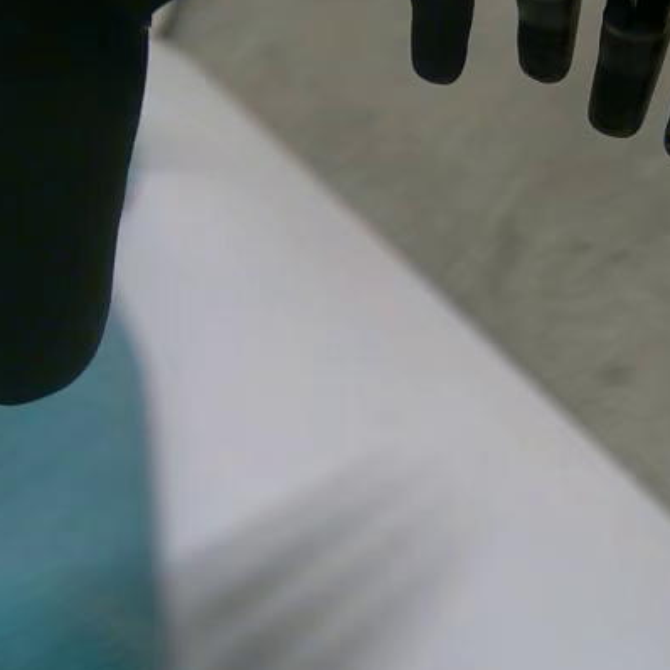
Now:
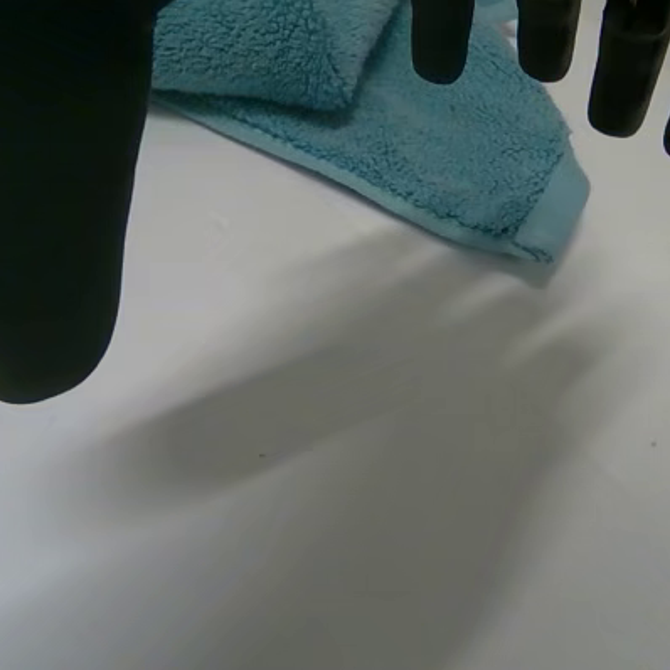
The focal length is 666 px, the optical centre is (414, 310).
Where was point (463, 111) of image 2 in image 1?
[84, 448]
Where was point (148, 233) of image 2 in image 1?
out of view
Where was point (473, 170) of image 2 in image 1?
[71, 513]
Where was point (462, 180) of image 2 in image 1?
[55, 526]
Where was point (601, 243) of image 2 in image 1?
[172, 573]
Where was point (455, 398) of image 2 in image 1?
out of view
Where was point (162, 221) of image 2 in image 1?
out of view
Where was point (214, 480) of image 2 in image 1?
out of view
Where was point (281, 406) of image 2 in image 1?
out of view
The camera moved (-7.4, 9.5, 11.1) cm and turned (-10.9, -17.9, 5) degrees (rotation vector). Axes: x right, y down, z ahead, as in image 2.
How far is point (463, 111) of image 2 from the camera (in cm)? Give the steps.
In image 1: (84, 448)
Lens distortion: small
With the camera's turn undone = (84, 448) rotated by (10.9, 17.9, -5) degrees = (326, 328)
Parallax in y = 328 − 111 = 217 px
Pixels from centre = 328 − 310 = 18 px
Depth = (focal length × move down − pixels from centre × move ahead) ÷ parallax = (666 × 9.5 − 18 × 11.1) ÷ 217 = (6327 − 199.8) ÷ 217 = 6127.2 ÷ 217 = 28.2 cm
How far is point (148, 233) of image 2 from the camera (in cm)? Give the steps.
In image 1: out of view, so can't triangulate
Estimated depth ≈ 18.9 cm
